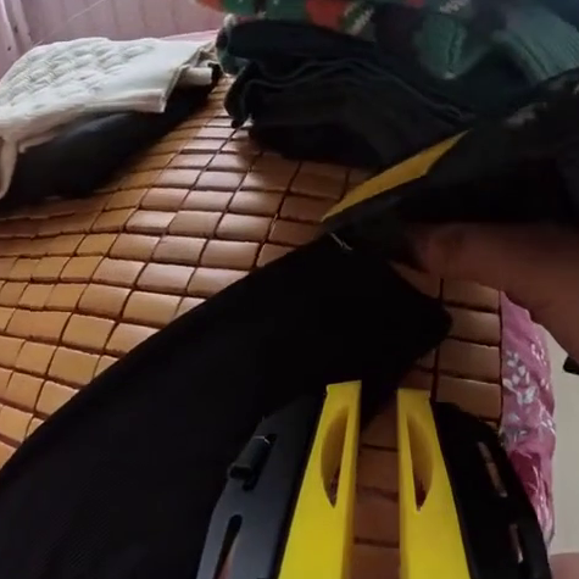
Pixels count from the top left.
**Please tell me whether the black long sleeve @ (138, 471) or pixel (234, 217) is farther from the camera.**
Pixel (234, 217)

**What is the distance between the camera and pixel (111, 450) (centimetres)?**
16.4 cm

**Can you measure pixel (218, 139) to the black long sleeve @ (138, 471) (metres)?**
0.305 m

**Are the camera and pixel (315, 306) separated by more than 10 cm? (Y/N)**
Y

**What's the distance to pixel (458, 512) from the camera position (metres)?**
0.058 m

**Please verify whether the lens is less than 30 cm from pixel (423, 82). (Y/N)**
Y

